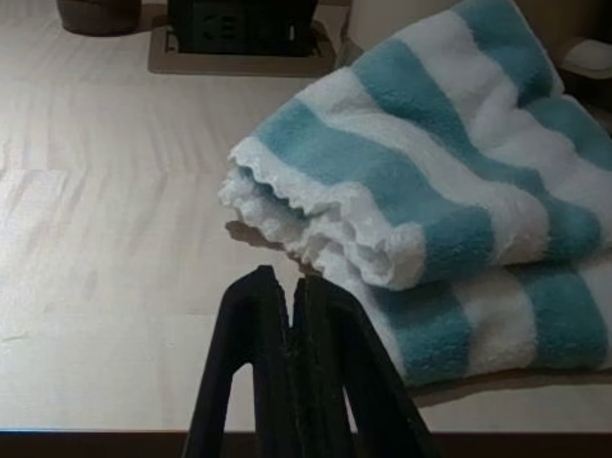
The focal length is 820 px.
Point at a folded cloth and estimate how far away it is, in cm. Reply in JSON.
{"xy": [469, 194], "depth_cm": 31.7}
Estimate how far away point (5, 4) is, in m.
0.677
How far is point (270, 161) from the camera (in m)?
0.380
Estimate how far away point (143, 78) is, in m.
0.562
